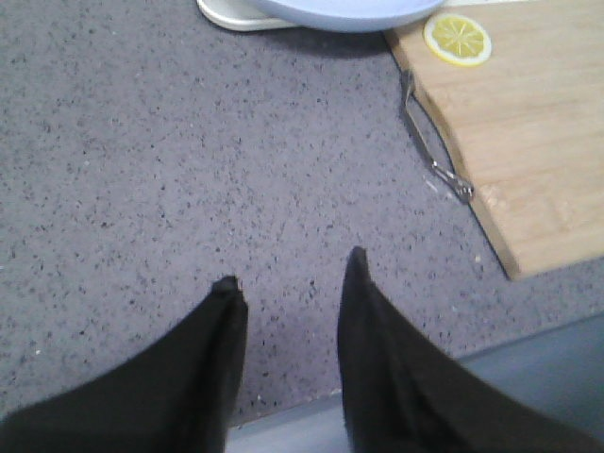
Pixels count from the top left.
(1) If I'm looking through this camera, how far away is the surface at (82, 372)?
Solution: About 23.8 centimetres
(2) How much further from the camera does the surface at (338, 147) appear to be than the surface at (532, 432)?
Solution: About 26.7 centimetres
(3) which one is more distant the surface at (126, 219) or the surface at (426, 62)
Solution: The surface at (426, 62)
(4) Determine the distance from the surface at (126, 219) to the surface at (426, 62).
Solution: About 24.7 centimetres
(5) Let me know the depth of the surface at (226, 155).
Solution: About 31.3 centimetres
